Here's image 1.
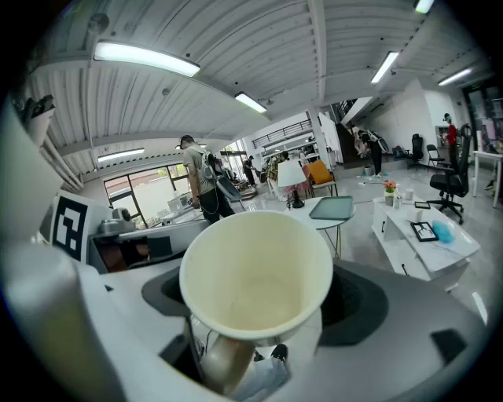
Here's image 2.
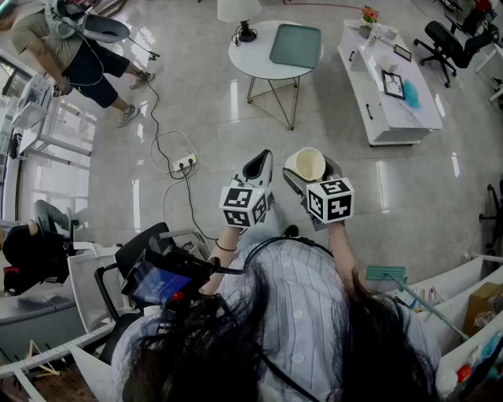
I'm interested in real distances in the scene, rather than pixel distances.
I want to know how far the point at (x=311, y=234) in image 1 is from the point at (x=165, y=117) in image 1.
about 3.33 metres
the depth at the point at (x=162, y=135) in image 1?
about 2.46 metres
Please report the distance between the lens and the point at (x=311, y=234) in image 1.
about 0.08 metres
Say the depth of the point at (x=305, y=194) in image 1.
about 2.73 metres
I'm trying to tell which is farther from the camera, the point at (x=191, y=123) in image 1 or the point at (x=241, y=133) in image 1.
the point at (x=241, y=133) in image 1
